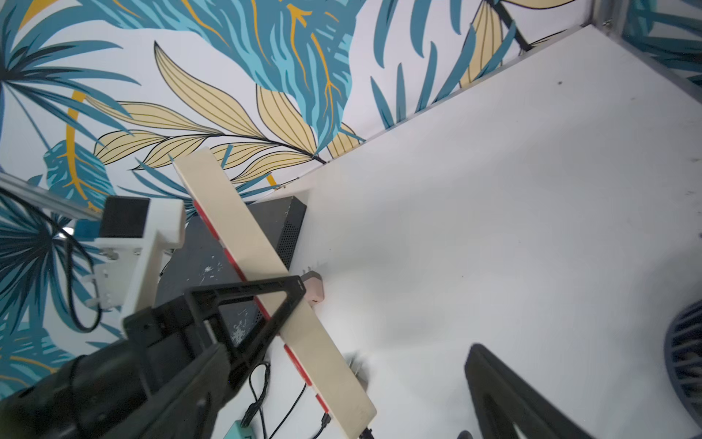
[request] how far till the fingertips are even with the long cream-beige power strip
Tell me briefly.
[reply] The long cream-beige power strip: 64 mm.
[request] Is the long cream-beige power strip positioned to the left or right of the gripper in this frame? Tell me briefly.
[reply] Left for the long cream-beige power strip.
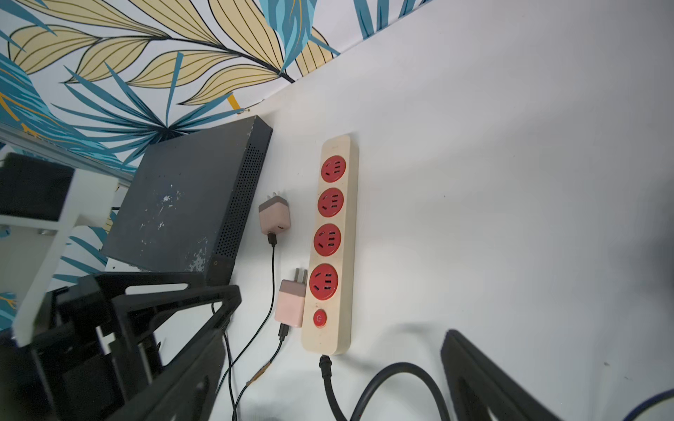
[request] how far till the fingertips are even with the power strip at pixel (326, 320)
Tell me briefly.
[reply] The power strip: 110 mm.
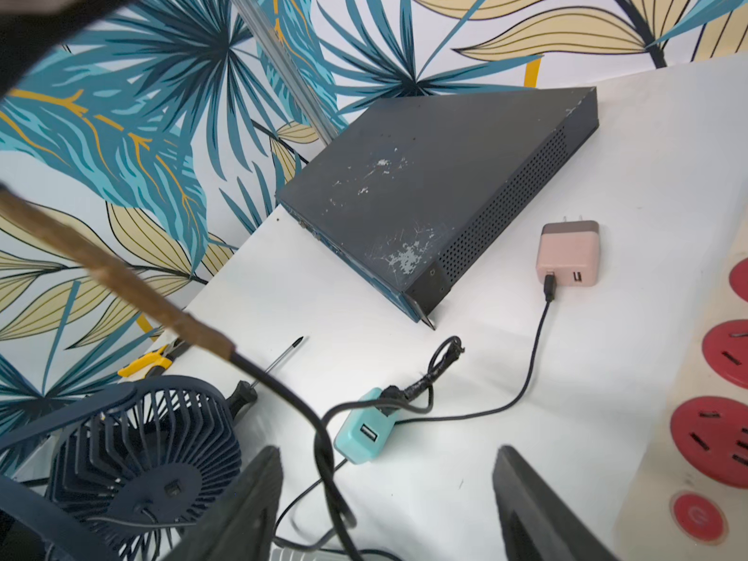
[request] how far till the fingertips are even with the power strip
Tell me briefly.
[reply] The power strip: 20 mm.
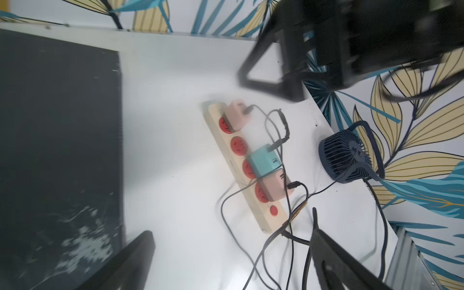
[request] how far till the fingertips are even with the teal adapter at pixel (263, 160)
Tell me briefly.
[reply] The teal adapter at pixel (263, 160): 169 mm.
